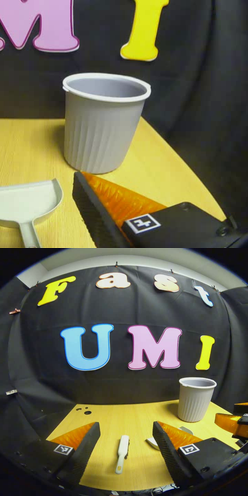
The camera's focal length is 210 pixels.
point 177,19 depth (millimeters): 611
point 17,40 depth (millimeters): 444
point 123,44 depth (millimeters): 592
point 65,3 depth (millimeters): 435
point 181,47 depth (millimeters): 688
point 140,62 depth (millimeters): 658
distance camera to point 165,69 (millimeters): 720
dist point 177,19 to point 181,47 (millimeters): 114
